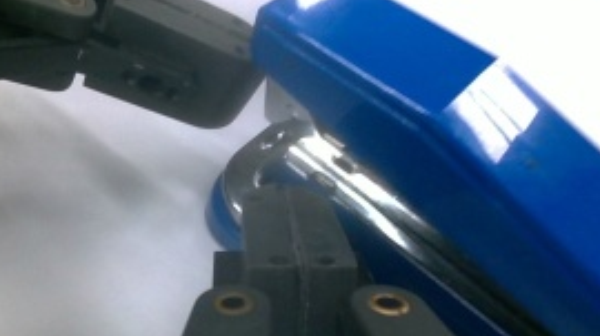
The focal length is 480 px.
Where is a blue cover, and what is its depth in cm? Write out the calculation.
Position in the image: (443, 121)
Opposite edges: (463, 250), (572, 130)
Size in pixels = sqrt((572 - 463)**2 + (250 - 130)**2) = 162 px
Actual size ~ 2.7 cm
Distance from the camera = focal length * actual size / size in pixels = 480 * 2.7 / 162 = 8.0 cm
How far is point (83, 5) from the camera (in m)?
0.096
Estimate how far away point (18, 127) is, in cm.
15.7
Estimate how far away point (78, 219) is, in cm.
13.6
